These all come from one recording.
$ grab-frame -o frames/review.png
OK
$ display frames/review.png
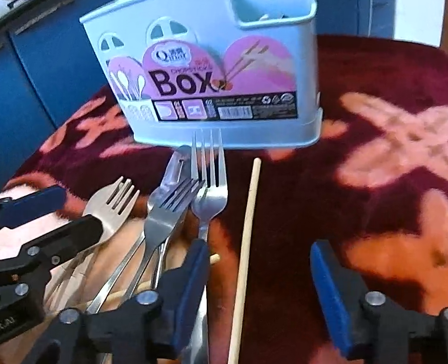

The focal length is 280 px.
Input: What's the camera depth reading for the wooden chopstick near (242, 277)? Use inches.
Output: The wooden chopstick near (242, 277) sits about 5.5 inches away.
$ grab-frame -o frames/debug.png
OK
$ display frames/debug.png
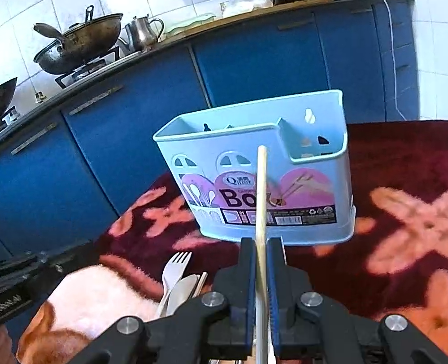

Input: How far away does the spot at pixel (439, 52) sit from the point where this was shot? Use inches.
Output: It's about 39.1 inches away.
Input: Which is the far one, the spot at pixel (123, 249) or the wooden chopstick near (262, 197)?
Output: It would be the spot at pixel (123, 249).
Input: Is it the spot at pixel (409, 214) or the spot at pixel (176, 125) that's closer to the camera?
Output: The spot at pixel (409, 214).
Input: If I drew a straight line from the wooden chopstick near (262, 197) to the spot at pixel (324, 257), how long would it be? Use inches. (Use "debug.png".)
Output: 5.9 inches
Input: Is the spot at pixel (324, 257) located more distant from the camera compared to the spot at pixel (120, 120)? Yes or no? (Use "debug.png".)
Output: No.
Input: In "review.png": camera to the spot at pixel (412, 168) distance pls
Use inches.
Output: About 6.6 inches.
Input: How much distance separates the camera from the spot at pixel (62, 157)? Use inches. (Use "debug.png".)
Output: That's 24.9 inches.
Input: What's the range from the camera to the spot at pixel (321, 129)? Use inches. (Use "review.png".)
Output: Around 8.6 inches.
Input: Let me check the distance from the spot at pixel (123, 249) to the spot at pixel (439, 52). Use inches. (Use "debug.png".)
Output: My estimate is 63.3 inches.
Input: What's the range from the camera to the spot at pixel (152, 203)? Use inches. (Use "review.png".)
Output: 7.1 inches.
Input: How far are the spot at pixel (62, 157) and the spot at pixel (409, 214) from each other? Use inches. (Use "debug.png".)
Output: It's about 29.1 inches.
